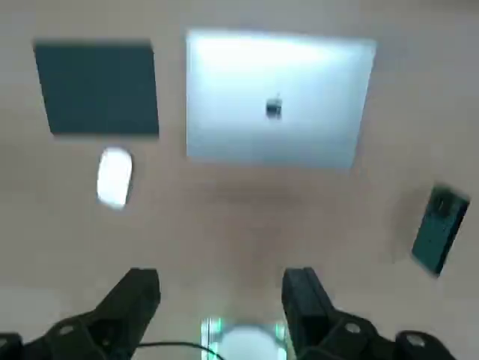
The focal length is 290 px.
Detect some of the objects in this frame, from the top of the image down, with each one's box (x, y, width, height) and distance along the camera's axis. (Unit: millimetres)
1. silver laptop: [186, 30, 190, 138], 498 mm
2. white computer mouse: [97, 147, 35, 62], 543 mm

